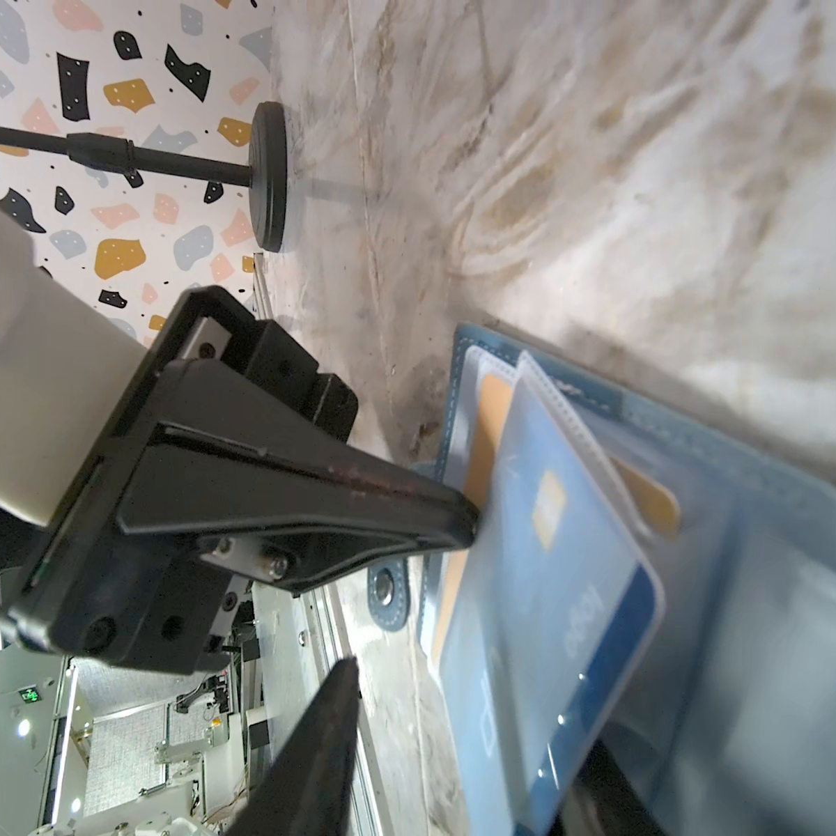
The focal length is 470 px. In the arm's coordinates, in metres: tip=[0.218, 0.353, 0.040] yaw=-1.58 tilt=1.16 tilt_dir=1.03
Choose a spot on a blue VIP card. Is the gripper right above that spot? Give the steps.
Blue VIP card: at (556, 611)
Where the gripper would land: (474, 674)
Gap right in the image ~ 0.029 m
Gap up in the image ~ 0.022 m
Image right, in the arm's axes = (cos(yaw), sin(yaw)) = (cos(-1.58), sin(-1.58)) = (-0.009, -1.000)
Image up, in the arm's axes = (-sin(yaw), cos(yaw)) = (1.000, -0.009)
Move = gap right * image right + gap up * image up = 0.029 * (-0.009, -1.000) + 0.022 * (1.000, -0.009) = (0.022, -0.029) m
New position = tip + move = (0.218, 0.353) + (0.022, -0.029) = (0.240, 0.324) m
Length of the move = sqrt(0.022**2 + (-0.029)**2) = 0.036 m
Lined up (within 0.02 m)? 0.036 >= 0.02, so no
